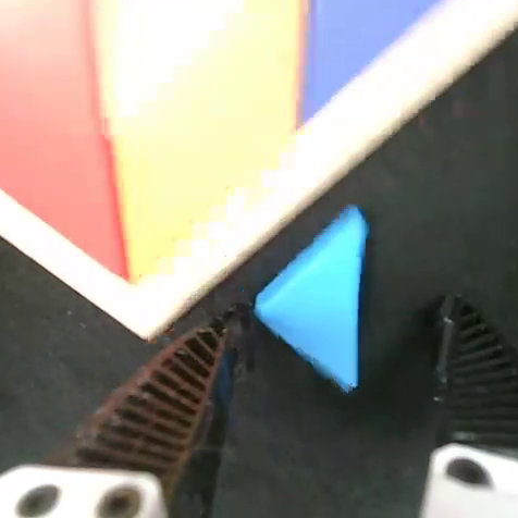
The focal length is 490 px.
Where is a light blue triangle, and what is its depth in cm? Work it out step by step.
Pixel: (323, 295)
Opposite edges: (258, 293), (358, 299)
Size in pixels = √((358 - 258)² + (299 - 293)²) = 100 px
True size ≈ 2.5 cm
Depth = focal length × true size / size in pixels = 490 × 2.5 / 100 = 12.2 cm
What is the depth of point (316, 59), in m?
0.097
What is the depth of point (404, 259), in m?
0.125
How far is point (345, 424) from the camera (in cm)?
14.7
